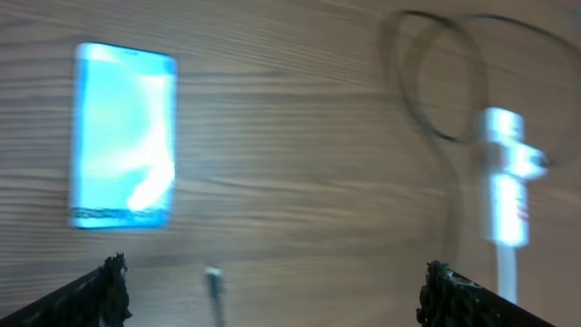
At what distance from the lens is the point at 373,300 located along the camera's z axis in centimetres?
40.7

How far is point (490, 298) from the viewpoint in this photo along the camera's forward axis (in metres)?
0.074

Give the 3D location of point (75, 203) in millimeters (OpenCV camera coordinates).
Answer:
(-176, 33, 260)

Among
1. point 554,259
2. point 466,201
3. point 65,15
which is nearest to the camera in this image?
point 65,15

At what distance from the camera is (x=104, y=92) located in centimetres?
27.3

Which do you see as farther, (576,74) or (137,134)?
(576,74)

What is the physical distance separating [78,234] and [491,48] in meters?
0.646

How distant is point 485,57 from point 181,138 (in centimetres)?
51.2

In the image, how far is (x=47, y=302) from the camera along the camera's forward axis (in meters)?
0.067

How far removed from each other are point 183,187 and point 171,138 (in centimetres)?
4.8

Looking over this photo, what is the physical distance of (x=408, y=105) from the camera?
45.7 cm

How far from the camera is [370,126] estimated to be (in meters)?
0.421

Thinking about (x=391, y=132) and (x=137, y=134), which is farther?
(x=391, y=132)

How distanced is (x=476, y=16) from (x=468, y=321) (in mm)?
606

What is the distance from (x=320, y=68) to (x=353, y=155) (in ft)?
0.366

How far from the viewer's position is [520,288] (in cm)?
55.6

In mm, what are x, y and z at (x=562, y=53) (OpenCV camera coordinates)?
(551, -222, 678)

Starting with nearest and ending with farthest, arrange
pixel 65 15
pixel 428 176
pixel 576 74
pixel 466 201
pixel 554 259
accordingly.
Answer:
1. pixel 65 15
2. pixel 428 176
3. pixel 466 201
4. pixel 554 259
5. pixel 576 74

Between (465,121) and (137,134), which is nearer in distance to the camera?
(137,134)

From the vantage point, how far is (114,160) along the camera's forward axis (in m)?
0.274

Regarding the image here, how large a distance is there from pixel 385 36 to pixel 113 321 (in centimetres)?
45.2

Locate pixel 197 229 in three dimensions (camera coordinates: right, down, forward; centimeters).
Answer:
(-8.9, 6.4, 31.0)

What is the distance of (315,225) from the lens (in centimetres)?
37.3
